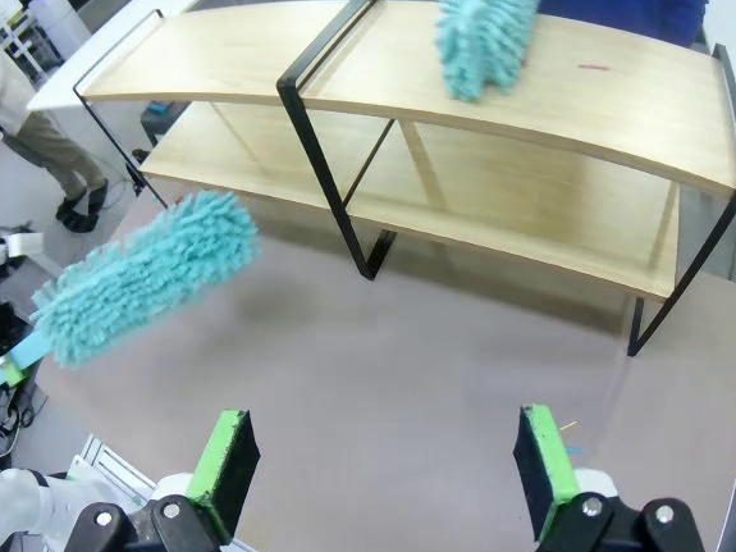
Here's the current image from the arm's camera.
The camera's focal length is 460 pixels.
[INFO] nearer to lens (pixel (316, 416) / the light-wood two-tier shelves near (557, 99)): the light-wood two-tier shelves near (557, 99)
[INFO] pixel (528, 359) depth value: 57.7 cm
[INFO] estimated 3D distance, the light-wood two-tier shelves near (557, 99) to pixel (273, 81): 27.5 cm
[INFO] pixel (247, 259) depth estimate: 53.2 cm
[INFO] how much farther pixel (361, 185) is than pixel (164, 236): 8.4 cm
